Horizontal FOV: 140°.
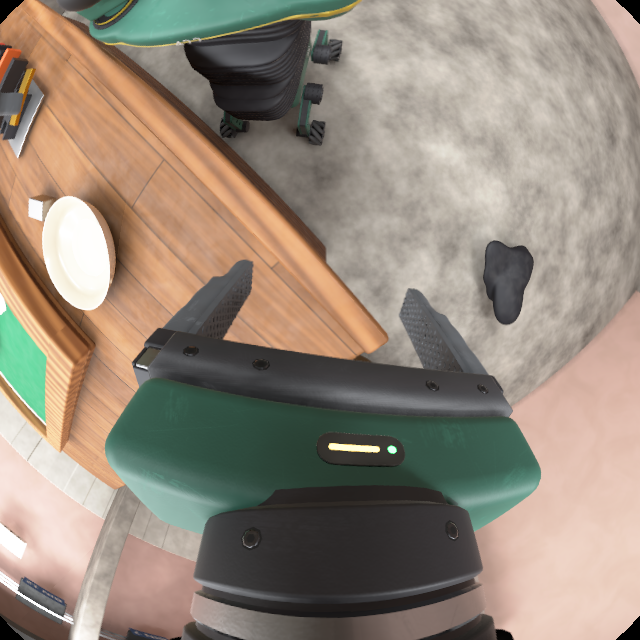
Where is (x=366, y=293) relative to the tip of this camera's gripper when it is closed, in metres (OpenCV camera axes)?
(0.246, -0.122, 1.226)

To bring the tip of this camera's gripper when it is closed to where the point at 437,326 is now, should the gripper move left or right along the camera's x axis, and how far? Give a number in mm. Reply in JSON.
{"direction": "right", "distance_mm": 58}

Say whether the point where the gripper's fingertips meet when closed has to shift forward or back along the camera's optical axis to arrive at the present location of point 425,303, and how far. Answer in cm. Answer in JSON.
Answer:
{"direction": "back", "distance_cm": 2.4}

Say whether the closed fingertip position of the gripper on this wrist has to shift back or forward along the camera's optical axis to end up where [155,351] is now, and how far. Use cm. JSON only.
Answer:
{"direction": "back", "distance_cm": 10.6}

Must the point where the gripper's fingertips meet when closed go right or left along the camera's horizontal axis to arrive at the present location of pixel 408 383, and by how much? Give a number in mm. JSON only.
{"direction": "right", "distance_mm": 19}

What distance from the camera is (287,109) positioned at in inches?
27.06

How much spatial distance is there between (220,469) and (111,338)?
0.744m

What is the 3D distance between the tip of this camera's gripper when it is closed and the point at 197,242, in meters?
0.362

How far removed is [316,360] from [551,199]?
6.184 feet

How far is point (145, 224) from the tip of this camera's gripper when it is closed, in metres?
0.447

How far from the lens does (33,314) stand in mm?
390

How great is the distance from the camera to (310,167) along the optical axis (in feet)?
3.586

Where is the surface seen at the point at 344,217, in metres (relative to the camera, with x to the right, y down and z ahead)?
(0.120, -0.500, 1.212)

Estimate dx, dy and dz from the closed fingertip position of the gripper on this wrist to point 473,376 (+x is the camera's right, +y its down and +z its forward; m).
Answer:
(0.047, 0.042, -0.105)

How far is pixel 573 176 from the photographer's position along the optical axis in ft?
3.079

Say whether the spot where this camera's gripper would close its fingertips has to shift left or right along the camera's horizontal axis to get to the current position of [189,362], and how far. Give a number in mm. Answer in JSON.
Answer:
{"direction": "left", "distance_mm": 42}

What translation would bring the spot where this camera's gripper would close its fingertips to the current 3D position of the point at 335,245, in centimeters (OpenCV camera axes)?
(7.1, -35.3, 110.0)

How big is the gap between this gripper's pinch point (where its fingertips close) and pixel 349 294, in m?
0.294

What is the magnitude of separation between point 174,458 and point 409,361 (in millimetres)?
1730

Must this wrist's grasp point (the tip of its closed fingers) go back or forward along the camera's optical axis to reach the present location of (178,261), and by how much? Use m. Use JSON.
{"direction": "forward", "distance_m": 0.267}
